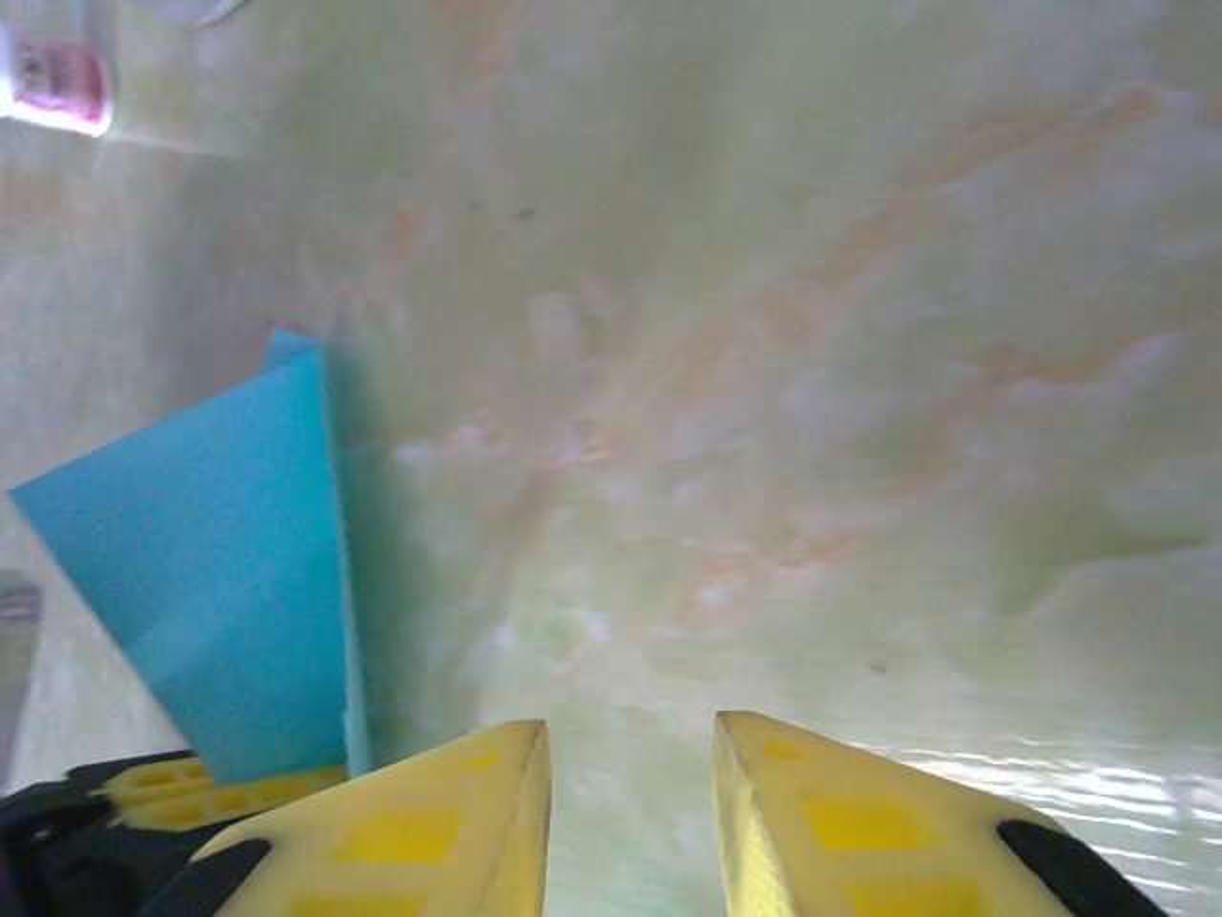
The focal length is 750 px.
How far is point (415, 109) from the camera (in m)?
0.179
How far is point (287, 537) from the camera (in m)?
0.200
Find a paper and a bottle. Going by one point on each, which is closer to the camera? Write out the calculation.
Paper: at (197, 530), depth ~ 19.0 cm
Bottle: at (52, 81), depth ~ 25.5 cm
Comparison: 19.0 < 25.5
Closer: paper
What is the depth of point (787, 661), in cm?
13.9
